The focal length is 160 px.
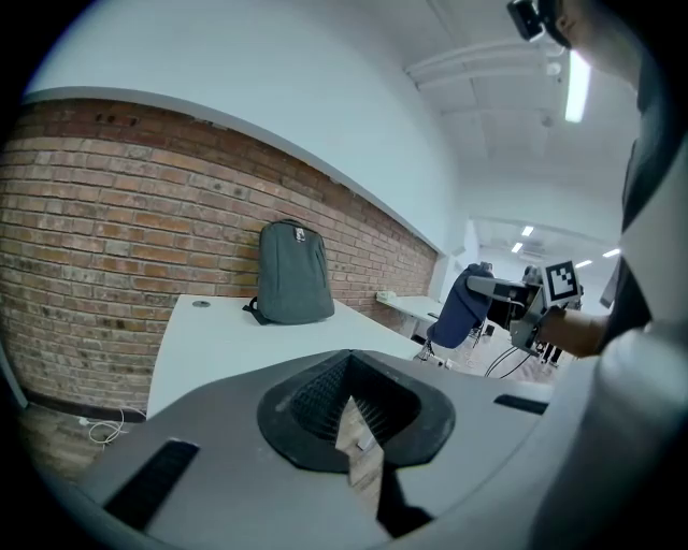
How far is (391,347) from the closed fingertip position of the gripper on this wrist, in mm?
511

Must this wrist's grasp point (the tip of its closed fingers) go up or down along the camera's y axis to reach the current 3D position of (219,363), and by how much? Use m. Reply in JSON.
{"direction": "down", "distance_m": 0.142}

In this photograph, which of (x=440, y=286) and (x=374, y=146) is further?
(x=440, y=286)

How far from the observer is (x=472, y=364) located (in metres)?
1.740

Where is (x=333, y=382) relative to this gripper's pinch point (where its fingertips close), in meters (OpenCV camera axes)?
(-0.015, 0.012, -0.025)

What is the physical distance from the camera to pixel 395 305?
1.178m

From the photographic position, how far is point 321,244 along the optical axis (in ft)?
2.422

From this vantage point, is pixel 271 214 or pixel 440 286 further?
pixel 440 286

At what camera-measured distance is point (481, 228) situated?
3264mm

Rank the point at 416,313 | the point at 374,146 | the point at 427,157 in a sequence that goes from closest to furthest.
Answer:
the point at 374,146, the point at 416,313, the point at 427,157

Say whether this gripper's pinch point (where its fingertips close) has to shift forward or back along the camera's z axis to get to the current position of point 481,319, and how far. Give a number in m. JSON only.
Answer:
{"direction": "forward", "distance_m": 0.123}

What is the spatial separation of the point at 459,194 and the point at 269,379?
9.832 feet

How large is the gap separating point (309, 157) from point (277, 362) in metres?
0.754

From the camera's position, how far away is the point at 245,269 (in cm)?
63.3

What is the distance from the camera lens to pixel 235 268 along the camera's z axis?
0.604 m

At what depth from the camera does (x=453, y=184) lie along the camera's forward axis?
6.079ft

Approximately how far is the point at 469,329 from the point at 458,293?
69 millimetres

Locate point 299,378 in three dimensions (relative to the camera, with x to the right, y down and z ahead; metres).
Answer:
(-0.023, 0.052, 0.070)

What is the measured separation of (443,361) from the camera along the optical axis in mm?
1685

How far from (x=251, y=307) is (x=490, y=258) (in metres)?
5.791

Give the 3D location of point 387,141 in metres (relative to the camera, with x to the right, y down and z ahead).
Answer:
(0.259, -0.828, 0.836)

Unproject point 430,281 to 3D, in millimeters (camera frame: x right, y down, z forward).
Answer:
(1250, 136, 2247)

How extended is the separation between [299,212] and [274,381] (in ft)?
2.580

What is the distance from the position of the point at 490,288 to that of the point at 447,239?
2.225 metres

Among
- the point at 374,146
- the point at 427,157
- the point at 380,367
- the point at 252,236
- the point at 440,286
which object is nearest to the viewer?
the point at 380,367

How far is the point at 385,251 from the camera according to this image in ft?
4.216

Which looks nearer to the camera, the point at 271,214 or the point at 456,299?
the point at 456,299
